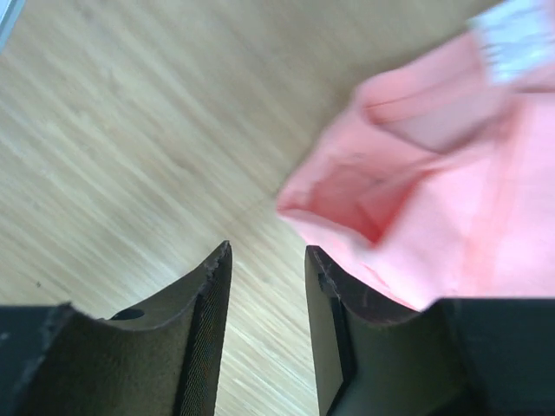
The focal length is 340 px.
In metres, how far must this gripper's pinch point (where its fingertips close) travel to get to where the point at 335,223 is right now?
0.07

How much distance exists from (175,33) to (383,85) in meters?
0.11

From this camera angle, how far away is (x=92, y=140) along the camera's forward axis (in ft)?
0.71

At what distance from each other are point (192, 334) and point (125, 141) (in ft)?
0.57

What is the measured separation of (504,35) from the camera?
15.3 centimetres

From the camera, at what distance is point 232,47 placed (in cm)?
18.0

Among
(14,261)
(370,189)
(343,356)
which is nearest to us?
(343,356)

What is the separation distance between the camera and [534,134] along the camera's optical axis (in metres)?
0.18

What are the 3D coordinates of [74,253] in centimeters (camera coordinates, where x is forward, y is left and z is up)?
(26.1, 15.8, -3.4)

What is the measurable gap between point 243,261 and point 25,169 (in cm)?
16.3

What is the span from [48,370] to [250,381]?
302mm

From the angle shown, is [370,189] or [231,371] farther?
[231,371]

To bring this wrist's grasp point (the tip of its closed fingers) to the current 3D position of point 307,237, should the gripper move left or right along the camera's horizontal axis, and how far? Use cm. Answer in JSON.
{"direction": "right", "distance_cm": 2.2}

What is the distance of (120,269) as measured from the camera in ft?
0.86

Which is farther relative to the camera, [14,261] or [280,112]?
[14,261]

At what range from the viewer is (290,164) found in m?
0.20

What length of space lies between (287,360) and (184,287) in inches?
8.45

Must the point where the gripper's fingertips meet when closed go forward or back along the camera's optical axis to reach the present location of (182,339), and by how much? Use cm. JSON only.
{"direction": "back", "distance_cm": 8.4}

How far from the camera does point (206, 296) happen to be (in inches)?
3.57

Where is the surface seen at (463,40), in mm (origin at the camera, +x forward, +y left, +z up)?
(163, -90, 82)

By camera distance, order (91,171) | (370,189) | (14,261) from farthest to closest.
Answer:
1. (14,261)
2. (91,171)
3. (370,189)

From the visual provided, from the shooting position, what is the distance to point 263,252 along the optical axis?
23.6cm

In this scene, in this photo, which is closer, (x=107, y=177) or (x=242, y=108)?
(x=242, y=108)

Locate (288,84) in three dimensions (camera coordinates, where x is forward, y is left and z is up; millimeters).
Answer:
(184, -5, 68)

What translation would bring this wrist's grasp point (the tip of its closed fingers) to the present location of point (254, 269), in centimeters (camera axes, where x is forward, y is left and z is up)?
(9.4, 1.4, -2.5)

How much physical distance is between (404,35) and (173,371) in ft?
0.58

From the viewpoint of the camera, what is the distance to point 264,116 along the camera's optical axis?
194mm
